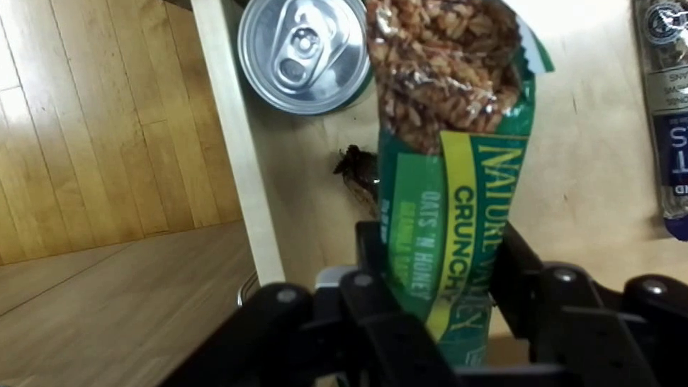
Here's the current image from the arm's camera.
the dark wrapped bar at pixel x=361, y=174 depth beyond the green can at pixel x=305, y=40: 8.9 centimetres
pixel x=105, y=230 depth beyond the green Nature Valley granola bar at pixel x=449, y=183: 98.0 centimetres
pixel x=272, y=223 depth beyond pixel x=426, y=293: 8.3 centimetres
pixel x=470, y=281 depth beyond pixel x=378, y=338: 5.4 centimetres
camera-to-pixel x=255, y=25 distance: 20.3 centimetres
